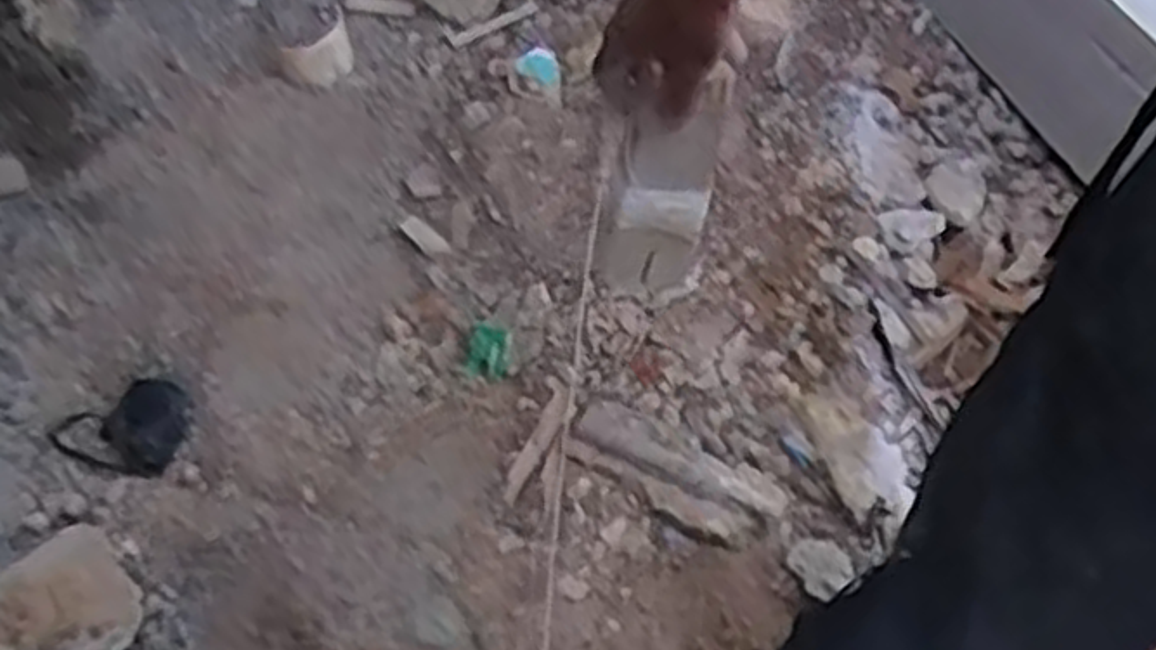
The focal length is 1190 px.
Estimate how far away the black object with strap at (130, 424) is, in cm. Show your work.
Edges: (49, 429), (188, 429)
Actual size ≈ 12.3 cm
Apparent size = 188 - 49 = 139 px
Distance = focal length · actual size / apparent size = 1190 · 12.3 / 139 = 105.3 cm
